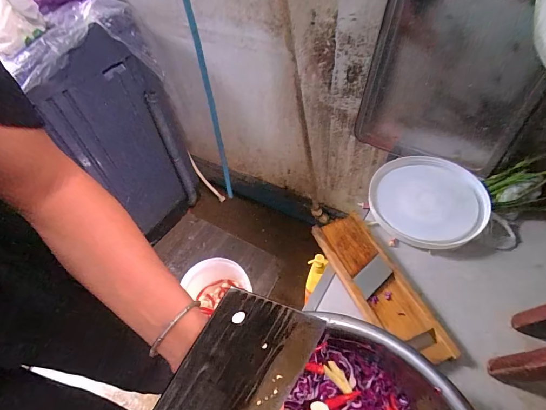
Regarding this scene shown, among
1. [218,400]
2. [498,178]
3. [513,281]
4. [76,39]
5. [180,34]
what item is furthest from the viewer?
[180,34]

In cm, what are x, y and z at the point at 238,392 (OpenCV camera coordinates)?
(-2.6, 14.0, 23.0)

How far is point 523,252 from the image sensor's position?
0.58 m

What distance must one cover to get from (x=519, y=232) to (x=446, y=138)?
0.835 feet

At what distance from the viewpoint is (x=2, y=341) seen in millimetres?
446

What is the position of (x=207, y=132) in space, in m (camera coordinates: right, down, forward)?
(-0.265, -0.294, 1.250)

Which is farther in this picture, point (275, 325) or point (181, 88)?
point (181, 88)

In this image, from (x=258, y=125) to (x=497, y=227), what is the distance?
77.1cm

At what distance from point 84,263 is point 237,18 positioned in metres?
0.78

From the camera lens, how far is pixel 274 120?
3.382 ft

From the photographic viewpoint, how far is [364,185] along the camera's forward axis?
100.2 cm

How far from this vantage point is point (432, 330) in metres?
0.50

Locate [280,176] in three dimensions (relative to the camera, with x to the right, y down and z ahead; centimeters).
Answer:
(2.9, -11.3, 120.5)

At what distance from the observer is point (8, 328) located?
0.45 metres

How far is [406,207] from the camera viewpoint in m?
0.64

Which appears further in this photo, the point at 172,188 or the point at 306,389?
the point at 172,188

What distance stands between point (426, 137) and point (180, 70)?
79.8 centimetres

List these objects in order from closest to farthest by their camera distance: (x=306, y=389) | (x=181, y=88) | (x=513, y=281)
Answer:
1. (x=306, y=389)
2. (x=513, y=281)
3. (x=181, y=88)

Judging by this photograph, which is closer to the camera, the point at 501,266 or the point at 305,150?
the point at 501,266

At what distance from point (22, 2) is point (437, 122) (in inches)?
40.87

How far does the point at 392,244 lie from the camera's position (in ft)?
2.02

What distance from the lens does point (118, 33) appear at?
2.767 feet

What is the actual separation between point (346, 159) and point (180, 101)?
63.2 cm
